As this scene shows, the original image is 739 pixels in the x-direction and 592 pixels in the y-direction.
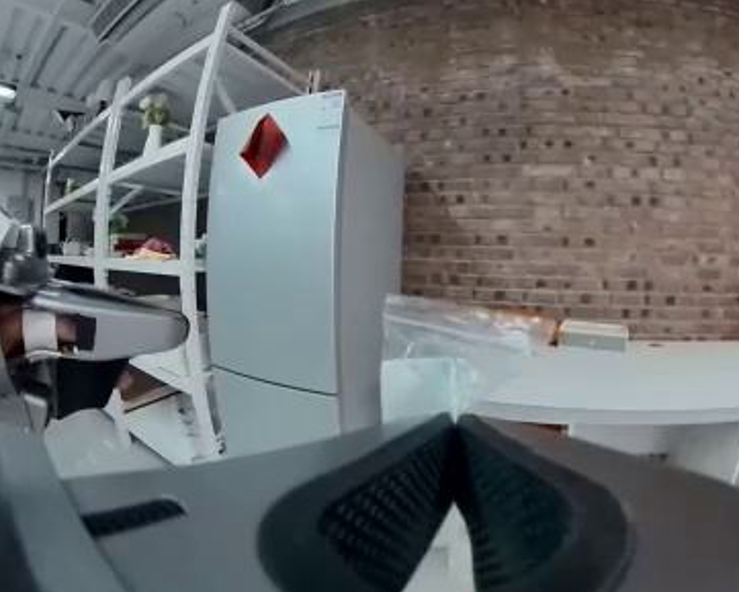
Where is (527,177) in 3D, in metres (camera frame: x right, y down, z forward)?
(0.638, -0.496, 1.110)

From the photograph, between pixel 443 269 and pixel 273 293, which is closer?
pixel 273 293

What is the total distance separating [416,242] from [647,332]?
1095 mm

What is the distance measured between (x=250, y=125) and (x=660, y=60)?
1.73m

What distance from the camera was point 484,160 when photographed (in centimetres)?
118.4

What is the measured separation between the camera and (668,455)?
84.8 centimetres

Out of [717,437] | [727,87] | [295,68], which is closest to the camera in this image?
[717,437]

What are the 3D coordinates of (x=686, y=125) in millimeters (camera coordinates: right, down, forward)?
(1304, -720, 743)

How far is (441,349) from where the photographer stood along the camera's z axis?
0.418ft

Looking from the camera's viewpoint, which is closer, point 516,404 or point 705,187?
point 516,404

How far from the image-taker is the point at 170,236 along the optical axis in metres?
2.45

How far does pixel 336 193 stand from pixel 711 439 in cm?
138.4

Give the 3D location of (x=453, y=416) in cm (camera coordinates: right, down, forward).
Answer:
(3.0, 4.6, 11.2)

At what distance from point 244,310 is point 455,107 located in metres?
1.19

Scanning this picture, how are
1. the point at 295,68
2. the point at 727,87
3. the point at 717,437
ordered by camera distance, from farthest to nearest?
the point at 295,68
the point at 727,87
the point at 717,437

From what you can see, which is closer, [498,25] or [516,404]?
[516,404]

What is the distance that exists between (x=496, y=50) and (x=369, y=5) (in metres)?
0.85

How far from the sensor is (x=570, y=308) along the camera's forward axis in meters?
1.09

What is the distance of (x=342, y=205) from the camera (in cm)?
85.1

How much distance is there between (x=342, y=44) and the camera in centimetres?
145.5

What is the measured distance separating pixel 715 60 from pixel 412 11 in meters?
1.59

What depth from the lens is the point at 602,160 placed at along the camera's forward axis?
3.124 ft

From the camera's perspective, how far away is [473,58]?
114.3 centimetres
